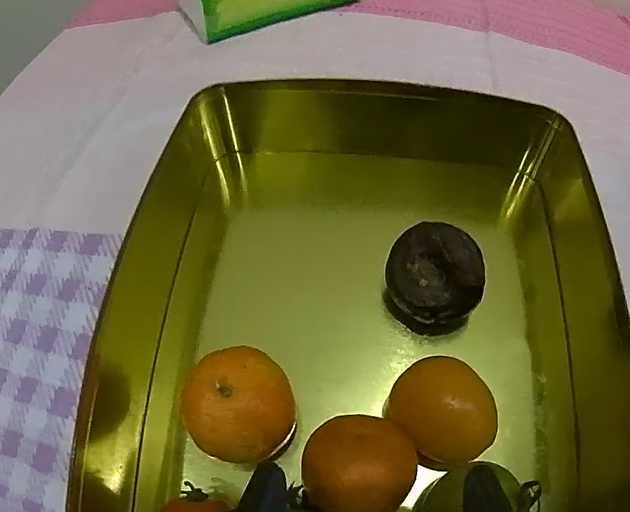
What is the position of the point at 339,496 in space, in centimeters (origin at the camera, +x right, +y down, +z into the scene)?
(0.6, 7.1, 12.2)

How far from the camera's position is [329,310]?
0.611ft

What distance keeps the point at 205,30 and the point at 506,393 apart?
315 millimetres

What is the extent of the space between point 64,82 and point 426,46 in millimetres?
286

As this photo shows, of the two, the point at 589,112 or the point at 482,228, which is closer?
the point at 482,228

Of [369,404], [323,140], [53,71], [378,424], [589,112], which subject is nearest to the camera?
[378,424]

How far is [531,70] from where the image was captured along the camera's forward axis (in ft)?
0.94

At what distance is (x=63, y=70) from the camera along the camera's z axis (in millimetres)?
334

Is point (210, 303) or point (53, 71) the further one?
point (53, 71)

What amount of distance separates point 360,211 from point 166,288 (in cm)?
9.5

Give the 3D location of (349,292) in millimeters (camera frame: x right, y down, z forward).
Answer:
(15, 15, 190)

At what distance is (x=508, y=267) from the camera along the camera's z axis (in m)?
0.19

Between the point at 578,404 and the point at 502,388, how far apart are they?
3.3 cm

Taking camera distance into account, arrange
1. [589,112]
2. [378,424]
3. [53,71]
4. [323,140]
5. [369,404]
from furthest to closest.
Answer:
[53,71] → [589,112] → [323,140] → [369,404] → [378,424]

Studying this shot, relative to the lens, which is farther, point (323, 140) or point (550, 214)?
point (323, 140)

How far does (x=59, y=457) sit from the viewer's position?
0.520ft

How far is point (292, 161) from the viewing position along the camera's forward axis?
0.763 ft

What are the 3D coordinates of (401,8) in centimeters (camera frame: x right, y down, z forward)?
(6.3, -21.4, 33.9)

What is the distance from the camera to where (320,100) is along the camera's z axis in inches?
8.13

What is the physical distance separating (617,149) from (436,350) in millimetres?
195

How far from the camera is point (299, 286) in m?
0.19

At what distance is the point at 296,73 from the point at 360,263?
0.16 metres

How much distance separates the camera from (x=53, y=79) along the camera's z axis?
1.075 feet
